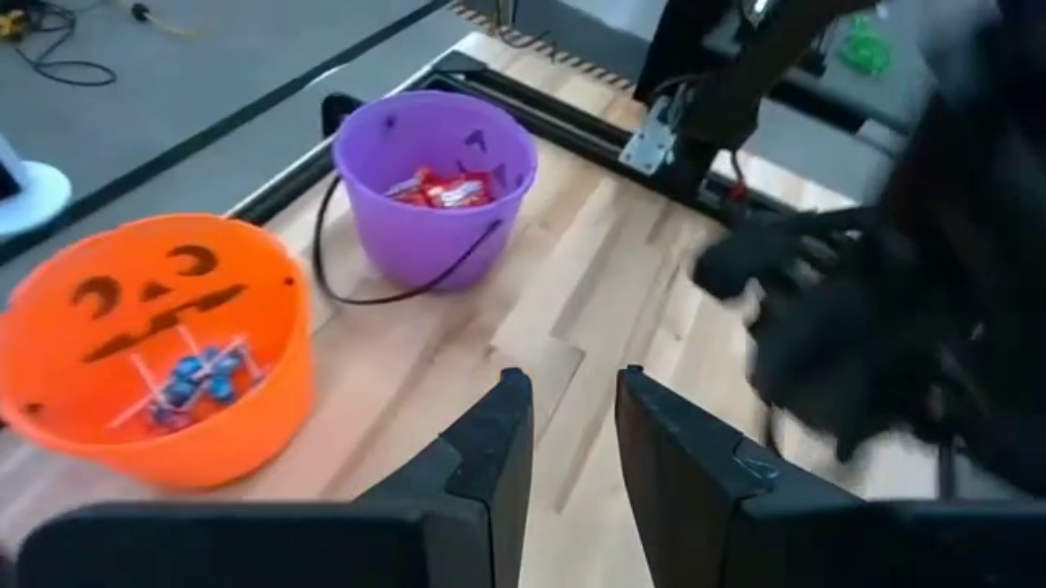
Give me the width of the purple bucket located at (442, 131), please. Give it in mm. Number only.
169
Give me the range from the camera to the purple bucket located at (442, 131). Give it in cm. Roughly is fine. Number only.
55
